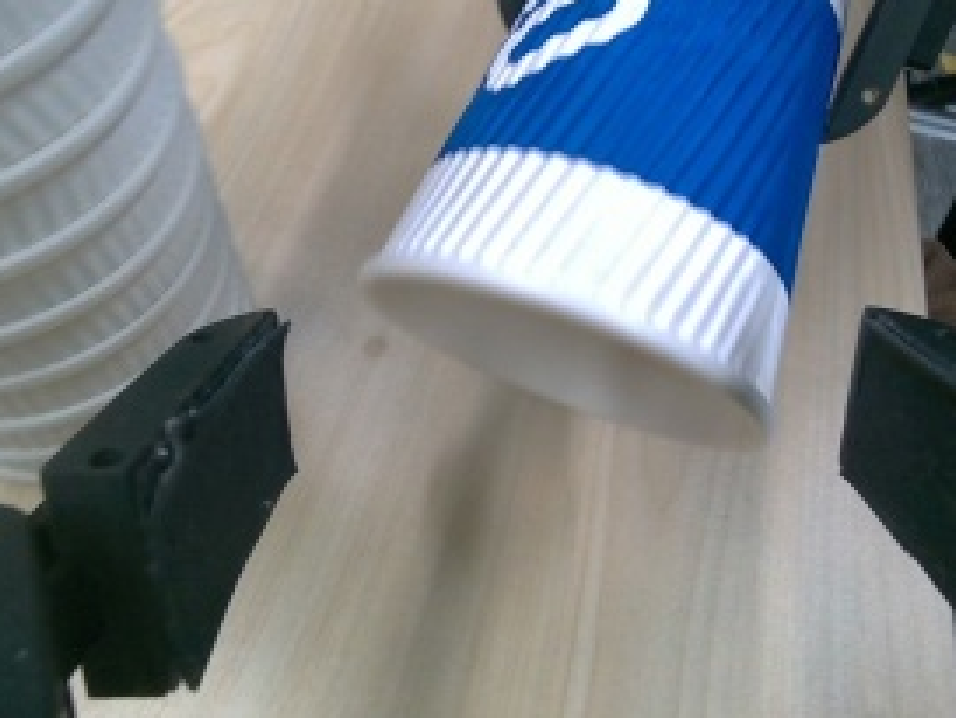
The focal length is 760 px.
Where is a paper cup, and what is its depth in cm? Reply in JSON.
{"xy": [583, 260], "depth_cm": 10.5}
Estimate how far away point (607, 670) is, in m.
0.164
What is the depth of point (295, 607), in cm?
16.5
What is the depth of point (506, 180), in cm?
11.3
